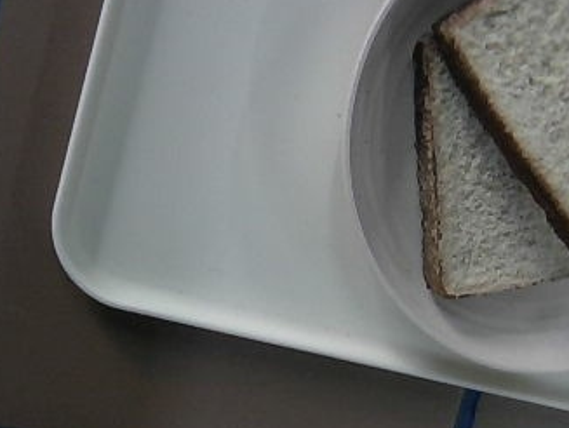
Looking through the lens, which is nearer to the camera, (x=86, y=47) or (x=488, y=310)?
(x=86, y=47)

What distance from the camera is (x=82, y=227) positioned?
31.6 centimetres

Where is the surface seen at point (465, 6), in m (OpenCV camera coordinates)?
(0.068, -0.078, 0.317)

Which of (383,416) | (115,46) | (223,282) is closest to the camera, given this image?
(115,46)

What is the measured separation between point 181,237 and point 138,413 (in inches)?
3.06

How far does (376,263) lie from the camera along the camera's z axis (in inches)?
13.54

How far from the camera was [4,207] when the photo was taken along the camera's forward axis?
1.020 feet

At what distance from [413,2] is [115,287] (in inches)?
6.32

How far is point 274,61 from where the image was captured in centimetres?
33.1

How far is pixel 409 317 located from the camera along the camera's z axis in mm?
359

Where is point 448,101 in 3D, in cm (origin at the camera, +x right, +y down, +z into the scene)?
(6.5, -4.4, 33.2)

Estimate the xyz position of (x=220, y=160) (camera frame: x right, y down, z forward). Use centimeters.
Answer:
(-2.6, -2.1, 33.0)

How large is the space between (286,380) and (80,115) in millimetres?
142

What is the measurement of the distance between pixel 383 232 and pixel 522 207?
0.060m

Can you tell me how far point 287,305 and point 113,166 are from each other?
0.308 ft

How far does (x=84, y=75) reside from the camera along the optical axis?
0.313 metres

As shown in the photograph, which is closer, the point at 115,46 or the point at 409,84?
the point at 115,46

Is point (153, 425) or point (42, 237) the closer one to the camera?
point (42, 237)

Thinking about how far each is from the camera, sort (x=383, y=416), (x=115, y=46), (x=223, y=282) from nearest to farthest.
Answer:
(x=115, y=46) < (x=223, y=282) < (x=383, y=416)

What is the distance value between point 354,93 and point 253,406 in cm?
13.9

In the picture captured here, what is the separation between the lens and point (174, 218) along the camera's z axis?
1.073ft

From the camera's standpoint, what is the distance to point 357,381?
359 millimetres

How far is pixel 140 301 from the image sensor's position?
32.2 centimetres
